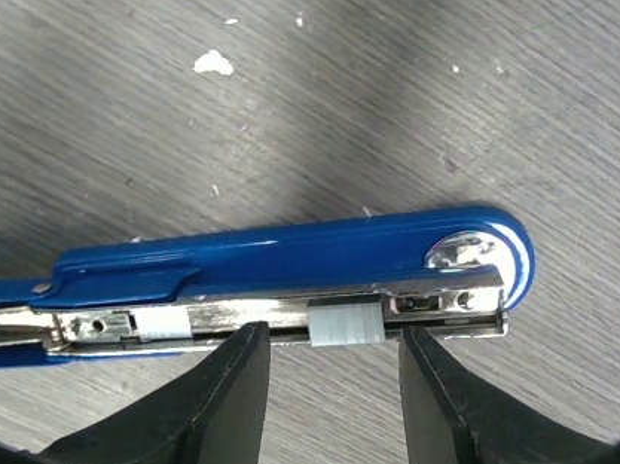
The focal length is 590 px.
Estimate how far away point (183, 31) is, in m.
0.161
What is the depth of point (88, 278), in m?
0.177
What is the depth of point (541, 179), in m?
0.175
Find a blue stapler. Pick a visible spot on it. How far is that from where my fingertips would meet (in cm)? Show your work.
Where the fingertips would meet: pixel (332, 337), depth ≈ 14.9 cm
Blue stapler: pixel (446, 271), depth ≈ 16.7 cm
Forward = object depth - fingertip depth = 16.7 - 14.9 = 1.8 cm
Right of the fingertips ≈ 3.2 cm
Down from the fingertips ≈ -1.7 cm
Straight-line distance = sqrt(forward^2 + right^2 + down^2) = sqrt(1.8^2 + 3.2^2 + (-1.7)^2) = 4.0 cm
